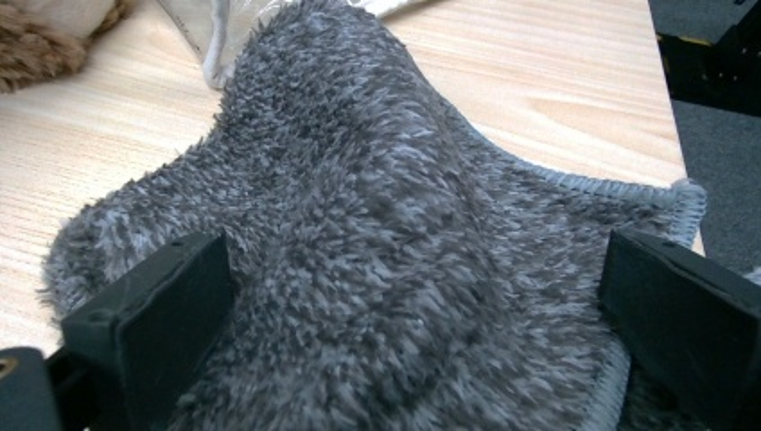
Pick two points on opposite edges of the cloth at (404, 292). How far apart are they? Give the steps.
Physical size ~ 11.4 cm
Edges: (163, 167), (621, 406)
Apparent size = sqrt((621 - 163)**2 + (406 - 167)**2) = 517 px
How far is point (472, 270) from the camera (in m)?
0.074
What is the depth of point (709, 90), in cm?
112.0
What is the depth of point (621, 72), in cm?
17.0
